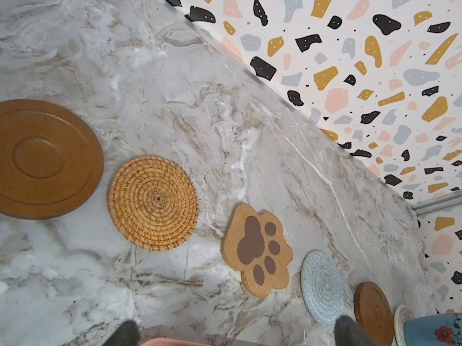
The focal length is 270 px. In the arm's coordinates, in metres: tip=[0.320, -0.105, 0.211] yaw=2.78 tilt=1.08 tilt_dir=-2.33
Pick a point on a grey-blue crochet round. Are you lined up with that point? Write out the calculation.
Grey-blue crochet round: pixel (320, 273)
Going straight down, the gripper lands at: (95, 337)
Offset right in the picture ≈ 0.320 m
Offset up in the picture ≈ 0.084 m
Picture right, in the arm's axes = (cos(yaw), sin(yaw)) = (cos(2.78), sin(2.78)) = (-0.935, 0.354)
Picture up, in the arm's axes = (-sin(yaw), cos(yaw)) = (-0.354, -0.935)
Move = offset right · picture right + offset up · picture up = 0.320 · (-0.935, 0.354) + 0.084 · (-0.354, -0.935) = (-0.329, 0.035) m
Target = tip + move = (0.320, -0.105) + (-0.329, 0.035) = (-0.009, -0.070) m
Length of the move = √((-0.329)² + 0.035²) = 0.331 m
Lined up (within 0.02 m)? 0.331 ≥ 0.02, so no
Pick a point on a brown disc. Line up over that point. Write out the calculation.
Brown disc: pixel (27, 149)
Going straight down, the gripper lands at: (95, 337)
Offset right in the picture ≈ -0.092 m
Offset up in the picture ≈ 0.144 m
Picture right, in the arm's axes = (cos(yaw), sin(yaw)) = (cos(2.78), sin(2.78)) = (-0.935, 0.354)
Picture up, in the arm's axes = (-sin(yaw), cos(yaw)) = (-0.354, -0.935)
Move = offset right · picture right + offset up · picture up = -0.092 · (-0.935, 0.354) + 0.144 · (-0.354, -0.935) = (0.035, -0.167) m
Target = tip + move = (0.320, -0.105) + (0.035, -0.167) = (0.355, -0.272) m
Length of the move = √(0.035² + (-0.167)²) = 0.171 m
Already lined up (within 0.02 m)? 0.171 ≥ 0.02, so no
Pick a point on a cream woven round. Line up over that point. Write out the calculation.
Cream woven round: pixel (151, 190)
Going straight down, the gripper lands at: (95, 337)
Offset right in the picture ≈ 0.027 m
Offset up in the picture ≈ 0.140 m
Picture right, in the arm's axes = (cos(yaw), sin(yaw)) = (cos(2.78), sin(2.78)) = (-0.935, 0.354)
Picture up, in the arm's axes = (-sin(yaw), cos(yaw)) = (-0.354, -0.935)
Move = offset right · picture right + offset up · picture up = 0.027 · (-0.935, 0.354) + 0.140 · (-0.354, -0.935) = (-0.075, -0.121) m
Target = tip + move = (0.320, -0.105) + (-0.075, -0.121) = (0.245, -0.226) m
Length of the move = √((-0.075)² + (-0.121)²) = 0.142 m
Already lined up (within 0.02 m)? 0.142 ≥ 0.02, so no
